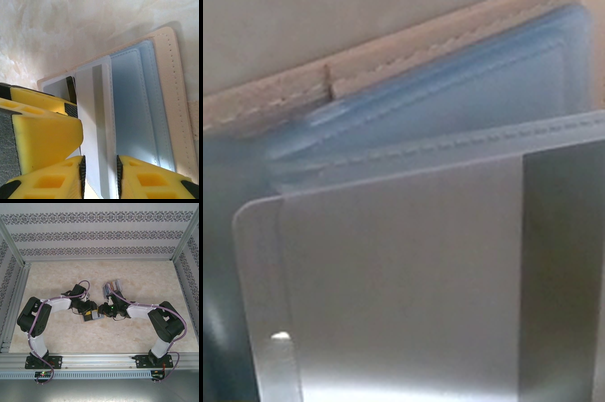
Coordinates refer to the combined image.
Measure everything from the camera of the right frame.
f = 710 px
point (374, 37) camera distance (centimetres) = 9
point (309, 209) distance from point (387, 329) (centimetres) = 2
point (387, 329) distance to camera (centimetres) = 9
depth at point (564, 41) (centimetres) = 11
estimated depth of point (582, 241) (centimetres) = 10
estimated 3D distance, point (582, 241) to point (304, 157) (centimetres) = 4
